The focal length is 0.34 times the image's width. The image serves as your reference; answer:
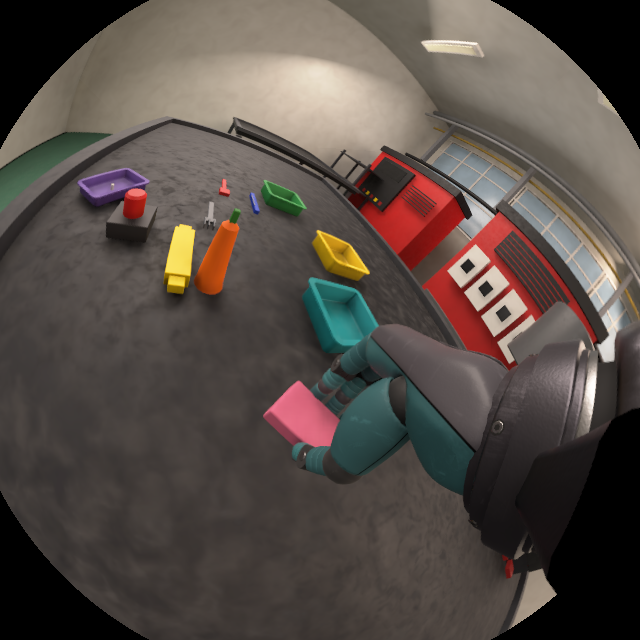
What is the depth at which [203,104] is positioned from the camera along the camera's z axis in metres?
2.26

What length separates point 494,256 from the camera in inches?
83.36

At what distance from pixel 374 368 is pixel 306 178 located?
189.2cm

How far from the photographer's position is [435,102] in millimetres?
3079

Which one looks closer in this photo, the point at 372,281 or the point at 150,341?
the point at 150,341

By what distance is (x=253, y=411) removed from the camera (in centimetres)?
26.5

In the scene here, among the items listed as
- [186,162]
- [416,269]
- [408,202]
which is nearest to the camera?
[186,162]

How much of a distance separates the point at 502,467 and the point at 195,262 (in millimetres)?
449

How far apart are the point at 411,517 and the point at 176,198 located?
90.3 cm

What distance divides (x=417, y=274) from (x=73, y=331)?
5.76m

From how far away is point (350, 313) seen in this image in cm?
55.9

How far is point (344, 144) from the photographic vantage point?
4060 mm

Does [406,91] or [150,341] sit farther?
[406,91]

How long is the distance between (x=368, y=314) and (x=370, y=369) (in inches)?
14.70

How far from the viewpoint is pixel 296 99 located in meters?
2.83

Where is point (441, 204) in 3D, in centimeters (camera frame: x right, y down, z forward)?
(196.1, -186.4, 281.0)

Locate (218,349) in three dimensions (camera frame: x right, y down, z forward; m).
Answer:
(-0.146, 0.042, 0.290)

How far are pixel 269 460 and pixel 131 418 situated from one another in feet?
0.58

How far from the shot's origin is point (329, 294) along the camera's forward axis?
20.30 inches

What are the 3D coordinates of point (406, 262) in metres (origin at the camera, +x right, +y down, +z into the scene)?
(1.600, -1.064, 3.736)

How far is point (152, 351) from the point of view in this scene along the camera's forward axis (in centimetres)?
22.3

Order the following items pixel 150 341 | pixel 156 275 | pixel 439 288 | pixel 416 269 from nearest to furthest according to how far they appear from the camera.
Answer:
pixel 150 341 < pixel 156 275 < pixel 439 288 < pixel 416 269

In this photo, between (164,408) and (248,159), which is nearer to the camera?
(164,408)
